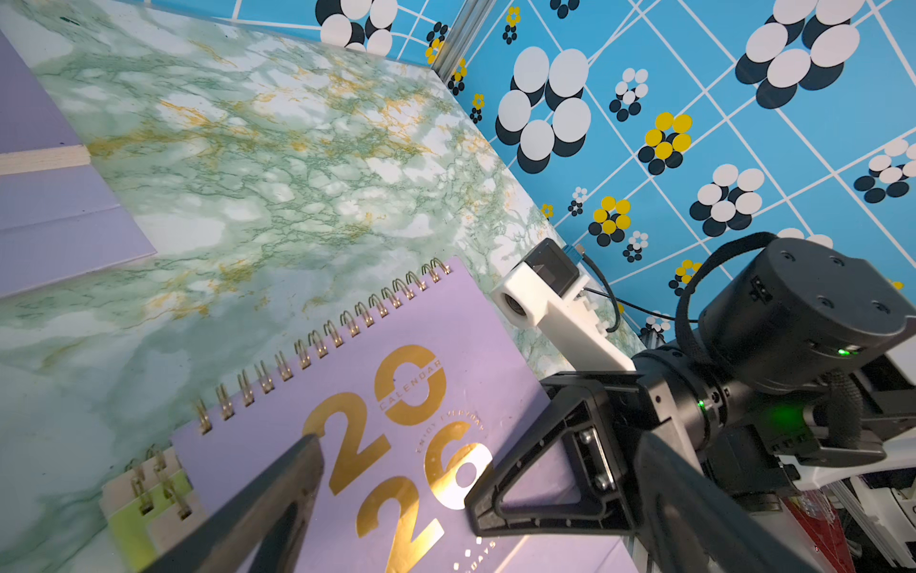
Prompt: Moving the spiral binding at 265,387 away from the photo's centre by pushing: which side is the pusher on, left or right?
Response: right

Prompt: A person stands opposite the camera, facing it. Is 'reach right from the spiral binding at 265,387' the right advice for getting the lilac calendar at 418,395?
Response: no

